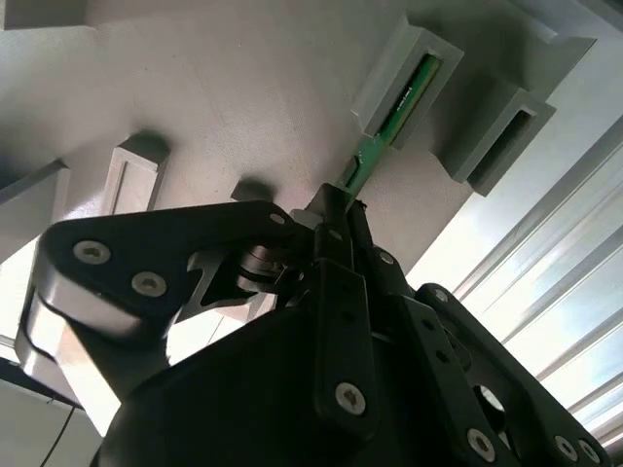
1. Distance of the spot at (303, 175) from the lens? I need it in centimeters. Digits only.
16.2
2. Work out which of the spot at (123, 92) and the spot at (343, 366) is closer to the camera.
spot at (343, 366)
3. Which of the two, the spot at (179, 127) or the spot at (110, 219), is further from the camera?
spot at (179, 127)
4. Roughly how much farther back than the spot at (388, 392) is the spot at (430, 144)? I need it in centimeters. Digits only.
7.3
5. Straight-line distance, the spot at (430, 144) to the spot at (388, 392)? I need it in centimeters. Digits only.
10.4
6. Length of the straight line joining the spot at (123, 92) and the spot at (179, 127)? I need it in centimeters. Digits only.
2.4
